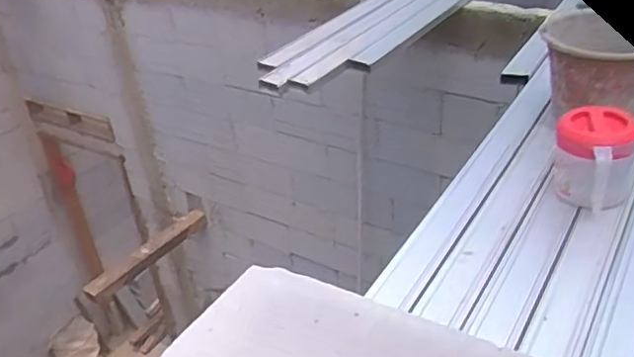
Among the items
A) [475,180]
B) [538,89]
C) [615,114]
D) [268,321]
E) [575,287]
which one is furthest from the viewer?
[538,89]

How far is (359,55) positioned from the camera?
1848 millimetres

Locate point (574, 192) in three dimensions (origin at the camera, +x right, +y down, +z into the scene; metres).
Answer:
(0.467, 0.025, 1.092)

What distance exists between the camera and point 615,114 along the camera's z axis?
1071 millimetres

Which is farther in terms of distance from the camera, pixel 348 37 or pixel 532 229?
pixel 348 37

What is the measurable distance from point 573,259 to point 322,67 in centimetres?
103.9

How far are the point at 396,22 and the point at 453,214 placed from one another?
3.328ft

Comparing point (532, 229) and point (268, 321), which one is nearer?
point (268, 321)

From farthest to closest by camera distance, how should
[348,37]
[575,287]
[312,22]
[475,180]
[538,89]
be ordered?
[312,22] > [348,37] > [538,89] > [475,180] > [575,287]

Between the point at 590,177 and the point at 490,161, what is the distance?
22.1cm

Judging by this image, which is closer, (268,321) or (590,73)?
(268,321)

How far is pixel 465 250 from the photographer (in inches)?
40.42

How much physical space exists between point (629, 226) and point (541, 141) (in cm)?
27.5

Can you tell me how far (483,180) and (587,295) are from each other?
32.5cm

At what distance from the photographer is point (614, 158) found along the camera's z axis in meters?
1.017

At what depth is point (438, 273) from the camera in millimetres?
995

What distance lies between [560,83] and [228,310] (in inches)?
35.48

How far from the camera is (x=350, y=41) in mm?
1884

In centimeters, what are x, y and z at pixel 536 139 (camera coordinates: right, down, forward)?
(45.8, -8.0, 125.3)

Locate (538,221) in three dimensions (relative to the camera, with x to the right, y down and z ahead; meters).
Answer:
(0.404, 0.077, 1.095)

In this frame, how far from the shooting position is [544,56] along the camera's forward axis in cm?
146.2

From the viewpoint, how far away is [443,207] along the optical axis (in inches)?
46.07

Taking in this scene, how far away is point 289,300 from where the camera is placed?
0.746 m
